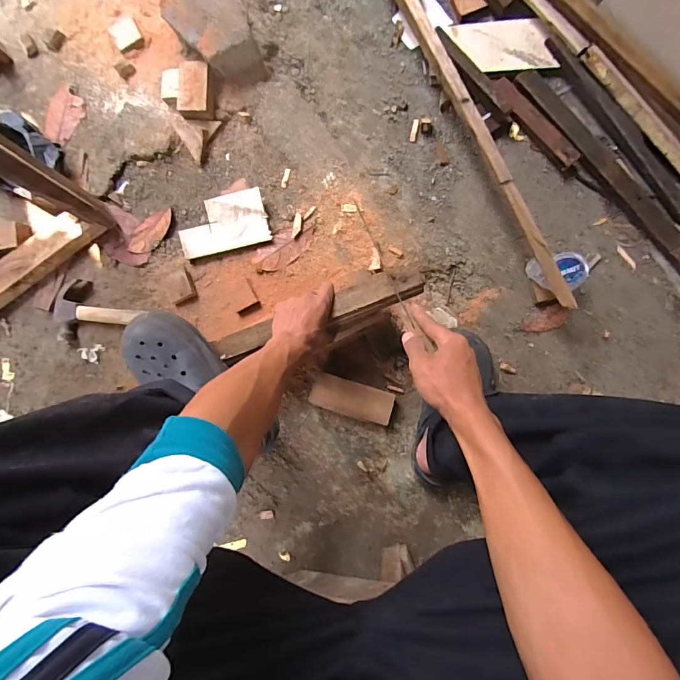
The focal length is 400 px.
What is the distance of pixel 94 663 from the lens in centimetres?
16.7

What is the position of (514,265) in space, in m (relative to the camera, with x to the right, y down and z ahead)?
(0.322, -0.137, 0.733)

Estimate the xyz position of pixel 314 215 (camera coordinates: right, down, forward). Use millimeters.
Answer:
(-49, -242, 785)

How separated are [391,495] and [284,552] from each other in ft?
0.756

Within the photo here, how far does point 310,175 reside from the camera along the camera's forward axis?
0.794 metres

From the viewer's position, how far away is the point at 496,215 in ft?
2.479

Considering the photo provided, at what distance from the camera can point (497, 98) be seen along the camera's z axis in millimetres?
713

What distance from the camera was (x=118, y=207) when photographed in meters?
0.854

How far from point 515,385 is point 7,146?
928mm

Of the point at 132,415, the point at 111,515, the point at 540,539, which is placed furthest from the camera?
the point at 132,415

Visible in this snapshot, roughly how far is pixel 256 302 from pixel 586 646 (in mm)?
671

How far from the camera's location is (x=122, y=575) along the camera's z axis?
20.6 cm

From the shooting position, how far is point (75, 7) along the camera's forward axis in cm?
88.2

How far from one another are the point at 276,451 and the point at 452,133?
27.41 inches

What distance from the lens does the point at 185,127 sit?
0.814m

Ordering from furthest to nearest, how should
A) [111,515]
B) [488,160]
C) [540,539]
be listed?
[488,160], [540,539], [111,515]

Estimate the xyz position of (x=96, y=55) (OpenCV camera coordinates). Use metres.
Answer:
(-0.519, -0.608, 0.869)

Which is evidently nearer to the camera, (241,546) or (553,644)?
(553,644)

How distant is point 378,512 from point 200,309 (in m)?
0.523

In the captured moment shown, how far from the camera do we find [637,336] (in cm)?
71.2

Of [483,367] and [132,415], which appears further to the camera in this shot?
[483,367]

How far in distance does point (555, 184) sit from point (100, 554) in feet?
2.791

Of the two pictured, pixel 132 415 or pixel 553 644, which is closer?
pixel 553 644
